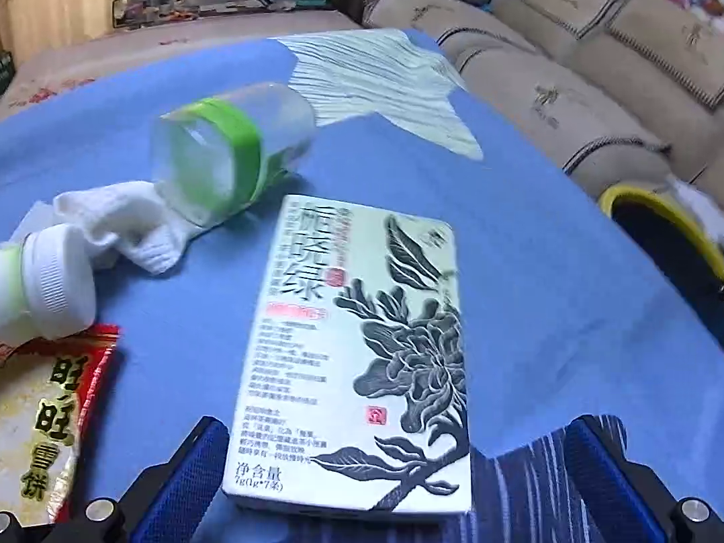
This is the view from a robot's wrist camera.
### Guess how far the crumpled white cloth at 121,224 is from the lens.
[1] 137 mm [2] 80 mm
[1] 137 mm

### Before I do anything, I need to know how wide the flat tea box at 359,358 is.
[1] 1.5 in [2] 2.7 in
[2] 2.7 in

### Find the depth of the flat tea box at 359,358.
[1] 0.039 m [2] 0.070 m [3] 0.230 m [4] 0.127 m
[4] 0.127 m

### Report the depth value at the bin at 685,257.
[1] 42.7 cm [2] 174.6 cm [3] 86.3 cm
[1] 42.7 cm

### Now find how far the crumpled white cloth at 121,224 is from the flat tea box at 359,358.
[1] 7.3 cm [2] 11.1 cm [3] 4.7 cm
[2] 11.1 cm

